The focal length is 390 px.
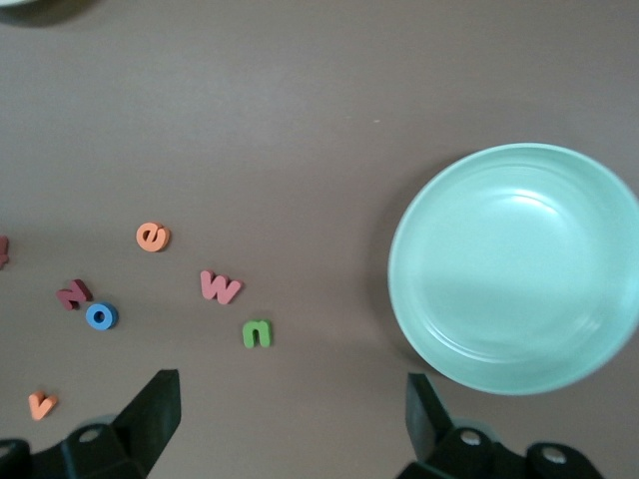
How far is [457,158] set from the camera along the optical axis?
314mm

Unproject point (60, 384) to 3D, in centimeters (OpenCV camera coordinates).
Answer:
(-25.2, 13.8, 36.8)

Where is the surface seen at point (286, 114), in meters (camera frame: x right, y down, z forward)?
(-0.030, -0.105, 0.321)

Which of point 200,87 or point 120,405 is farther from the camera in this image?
point 120,405

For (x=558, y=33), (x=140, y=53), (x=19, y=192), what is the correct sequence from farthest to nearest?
(x=19, y=192) > (x=140, y=53) > (x=558, y=33)

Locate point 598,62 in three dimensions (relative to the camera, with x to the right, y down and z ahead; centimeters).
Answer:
(21.5, -13.9, 29.7)

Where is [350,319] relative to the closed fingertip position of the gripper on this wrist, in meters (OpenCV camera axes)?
(0.036, 0.009, 0.175)

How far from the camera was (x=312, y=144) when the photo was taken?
1.057ft

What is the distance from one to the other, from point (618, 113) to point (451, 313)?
0.205 metres

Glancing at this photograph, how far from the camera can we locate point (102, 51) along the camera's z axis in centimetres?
32.5

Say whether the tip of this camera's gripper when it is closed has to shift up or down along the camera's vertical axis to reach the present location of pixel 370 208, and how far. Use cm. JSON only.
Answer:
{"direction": "up", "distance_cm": 8.7}

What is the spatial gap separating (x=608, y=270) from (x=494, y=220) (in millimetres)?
99

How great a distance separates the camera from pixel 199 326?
0.351 m

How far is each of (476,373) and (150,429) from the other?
276 millimetres

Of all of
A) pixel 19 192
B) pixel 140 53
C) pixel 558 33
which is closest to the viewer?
pixel 558 33

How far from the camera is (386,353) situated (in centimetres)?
34.0

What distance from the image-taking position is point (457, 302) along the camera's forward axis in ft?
1.064

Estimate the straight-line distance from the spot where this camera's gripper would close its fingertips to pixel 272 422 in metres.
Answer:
0.225

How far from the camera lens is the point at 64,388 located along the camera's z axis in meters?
0.369

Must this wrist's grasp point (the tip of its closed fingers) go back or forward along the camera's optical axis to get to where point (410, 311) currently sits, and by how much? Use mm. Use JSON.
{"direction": "forward", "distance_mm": 157}

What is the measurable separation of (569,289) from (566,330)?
35 millimetres

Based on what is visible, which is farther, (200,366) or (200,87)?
(200,366)

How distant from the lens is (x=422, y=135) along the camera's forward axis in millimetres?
314

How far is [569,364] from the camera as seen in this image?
0.313 meters

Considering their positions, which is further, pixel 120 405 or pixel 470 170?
pixel 120 405

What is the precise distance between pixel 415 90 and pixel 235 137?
154mm

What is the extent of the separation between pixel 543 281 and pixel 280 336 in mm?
229
